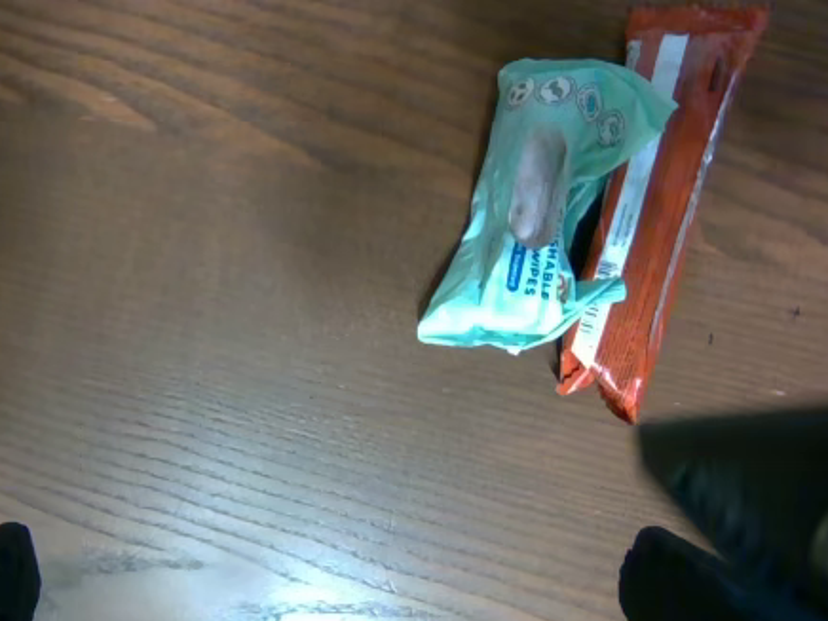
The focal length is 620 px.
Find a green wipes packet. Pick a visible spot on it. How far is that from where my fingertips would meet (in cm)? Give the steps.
Where the fingertips would meet: pixel (319, 561), depth ≈ 9.5 cm
Green wipes packet: pixel (580, 114), depth ≈ 22.3 cm
Ahead = object depth - fingertip depth = 22.3 - 9.5 = 12.8 cm
Right of the fingertips ≈ 9.3 cm
Down from the fingertips ≈ -11.7 cm
Total distance = √(ahead² + right² + down²) = √(12.8² + 9.3² + (-11.7)²) = 19.7 cm
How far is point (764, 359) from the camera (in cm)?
26.9
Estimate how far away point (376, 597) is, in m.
0.275
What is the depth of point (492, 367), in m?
0.270
